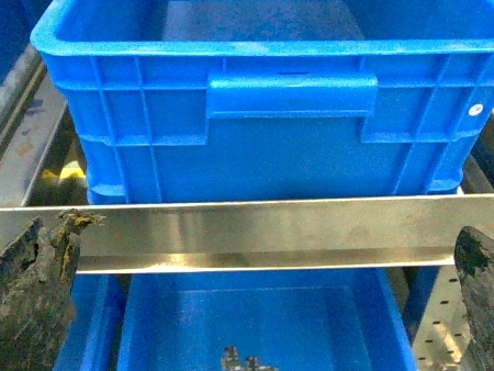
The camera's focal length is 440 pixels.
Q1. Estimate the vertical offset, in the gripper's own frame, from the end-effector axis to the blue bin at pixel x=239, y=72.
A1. Down 1.4 in

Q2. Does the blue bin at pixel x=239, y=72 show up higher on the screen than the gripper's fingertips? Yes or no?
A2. Yes

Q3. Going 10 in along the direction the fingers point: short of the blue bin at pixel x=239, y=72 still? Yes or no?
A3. No

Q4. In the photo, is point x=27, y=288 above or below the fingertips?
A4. Below

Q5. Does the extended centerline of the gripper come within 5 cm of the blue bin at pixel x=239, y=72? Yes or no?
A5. Yes

